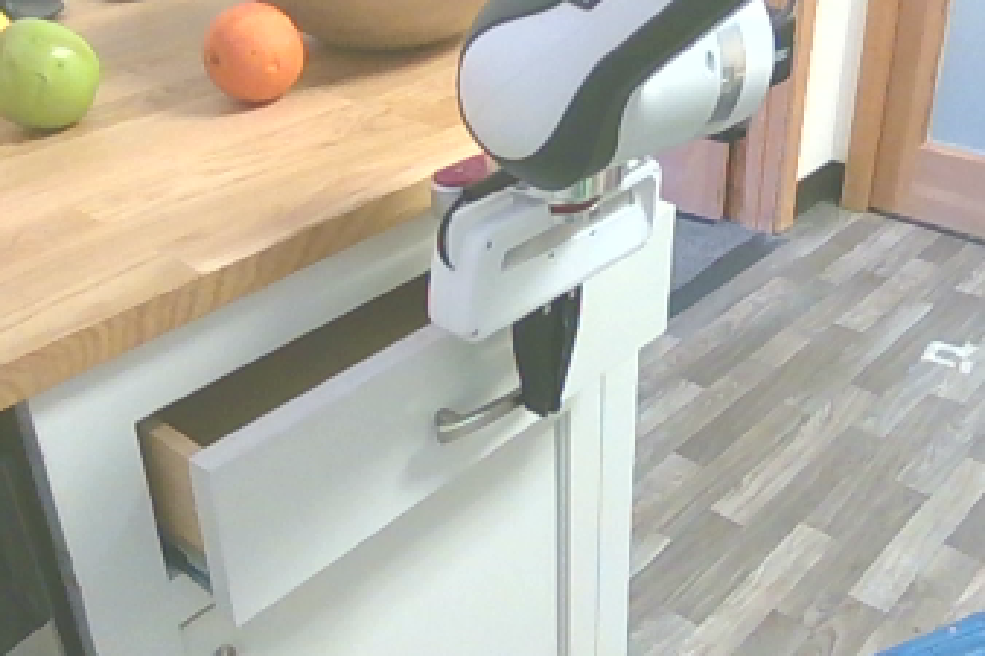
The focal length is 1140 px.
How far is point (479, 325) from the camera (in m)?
0.68
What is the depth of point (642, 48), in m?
0.49
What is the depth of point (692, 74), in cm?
56.2
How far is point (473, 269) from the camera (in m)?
0.66
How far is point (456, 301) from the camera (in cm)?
67.0
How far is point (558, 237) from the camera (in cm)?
72.2
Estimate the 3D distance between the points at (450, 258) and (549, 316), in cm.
11.1
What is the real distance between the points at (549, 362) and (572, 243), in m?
0.09
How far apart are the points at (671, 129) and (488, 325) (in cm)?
18.3
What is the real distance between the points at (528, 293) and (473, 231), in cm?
7.2
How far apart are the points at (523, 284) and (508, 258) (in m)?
0.02
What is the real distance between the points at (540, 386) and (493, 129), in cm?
26.8
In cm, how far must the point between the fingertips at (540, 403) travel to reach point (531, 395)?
1.6
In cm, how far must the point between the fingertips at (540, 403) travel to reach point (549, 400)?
1.6
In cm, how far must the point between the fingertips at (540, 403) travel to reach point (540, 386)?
2.9
